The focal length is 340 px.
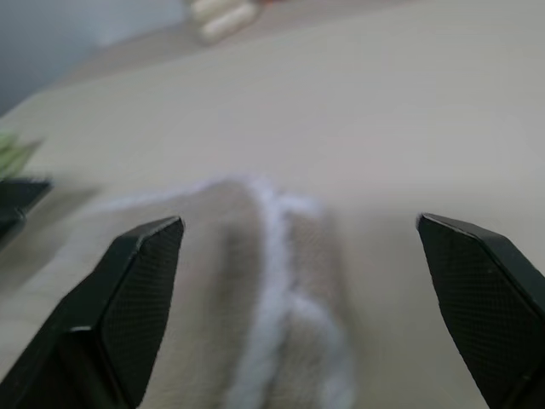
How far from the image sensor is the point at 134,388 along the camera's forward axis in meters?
0.066

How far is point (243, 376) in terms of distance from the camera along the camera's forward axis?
114 mm

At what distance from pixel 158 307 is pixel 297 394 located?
0.058m

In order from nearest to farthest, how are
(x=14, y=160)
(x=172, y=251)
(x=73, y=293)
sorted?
(x=73, y=293) → (x=172, y=251) → (x=14, y=160)

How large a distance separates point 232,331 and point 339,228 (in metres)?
0.063

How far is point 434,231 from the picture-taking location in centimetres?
9.2

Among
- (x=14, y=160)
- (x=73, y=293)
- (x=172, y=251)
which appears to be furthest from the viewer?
(x=14, y=160)

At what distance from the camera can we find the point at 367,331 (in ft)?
0.375

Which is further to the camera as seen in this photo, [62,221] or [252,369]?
[62,221]

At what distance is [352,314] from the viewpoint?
0.120 m

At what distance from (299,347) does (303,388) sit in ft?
0.043

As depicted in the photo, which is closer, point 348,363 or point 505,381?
point 505,381

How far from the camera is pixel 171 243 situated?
0.309 ft

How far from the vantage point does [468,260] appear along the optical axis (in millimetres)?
76

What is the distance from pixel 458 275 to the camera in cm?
8.0

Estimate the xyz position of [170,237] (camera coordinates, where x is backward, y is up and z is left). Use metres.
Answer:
(-0.094, -0.009, 0.027)

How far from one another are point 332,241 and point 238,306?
4.8 centimetres

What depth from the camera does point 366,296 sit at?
12.4 centimetres

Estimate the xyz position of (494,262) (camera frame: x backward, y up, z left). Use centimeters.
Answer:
(-6.8, -1.2, -4.6)

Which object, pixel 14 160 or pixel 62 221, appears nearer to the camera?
pixel 62 221

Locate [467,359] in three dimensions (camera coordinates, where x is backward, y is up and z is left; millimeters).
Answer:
(-75, -35, -45)

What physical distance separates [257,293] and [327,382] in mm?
42

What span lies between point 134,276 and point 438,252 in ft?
0.249
